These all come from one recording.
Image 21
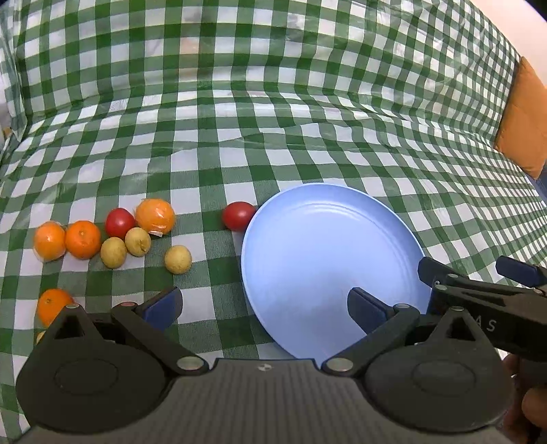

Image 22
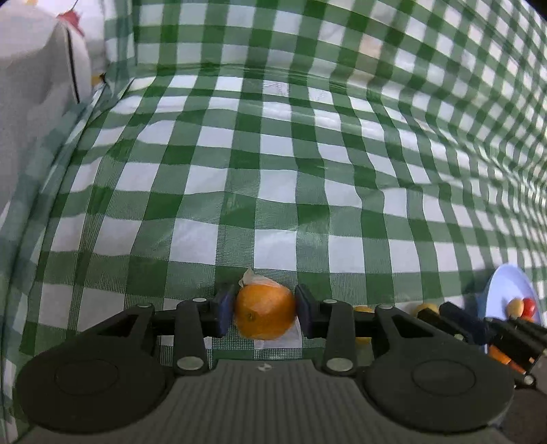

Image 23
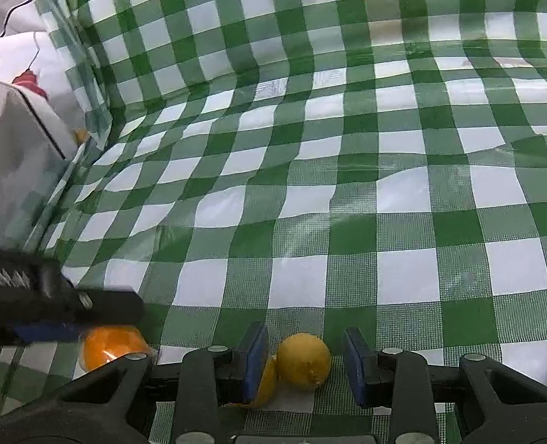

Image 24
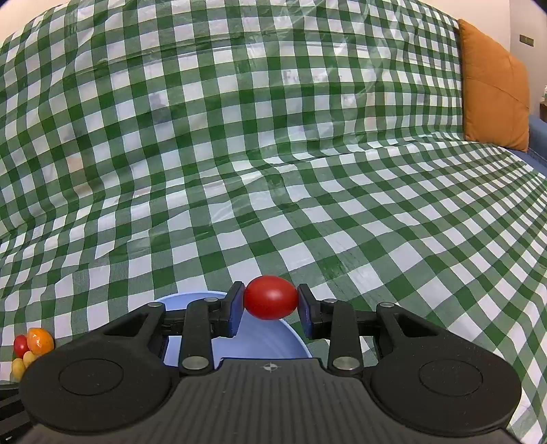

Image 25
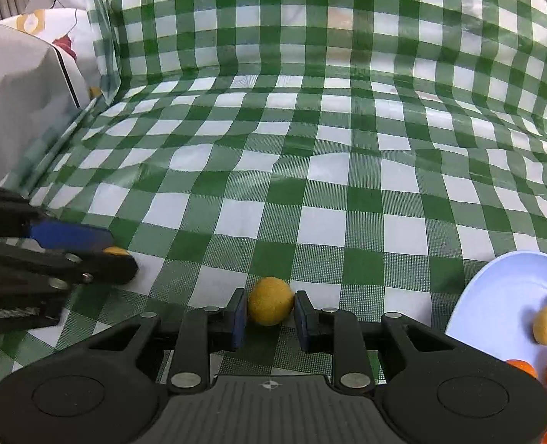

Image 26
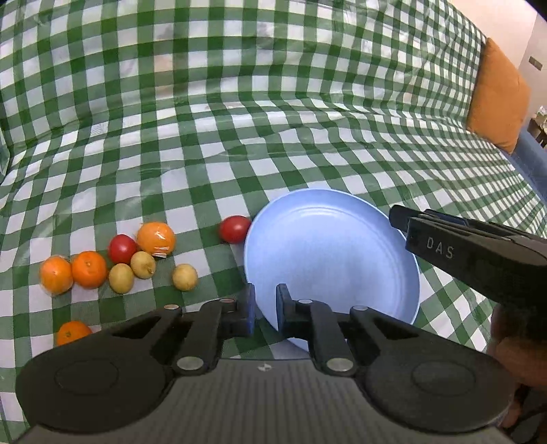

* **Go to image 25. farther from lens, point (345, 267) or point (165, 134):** point (165, 134)
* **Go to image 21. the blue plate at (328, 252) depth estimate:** 25.0 centimeters
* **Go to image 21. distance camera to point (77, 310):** 7.4 centimeters
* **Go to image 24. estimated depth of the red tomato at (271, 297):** 12.7 centimeters
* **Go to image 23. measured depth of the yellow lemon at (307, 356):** 15.8 centimeters
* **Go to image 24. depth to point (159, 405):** 4.0 centimeters
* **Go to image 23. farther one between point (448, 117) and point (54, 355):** point (448, 117)
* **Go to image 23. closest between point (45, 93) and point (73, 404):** point (73, 404)
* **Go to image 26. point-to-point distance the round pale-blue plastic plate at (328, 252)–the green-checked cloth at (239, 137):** 22.4 centimeters
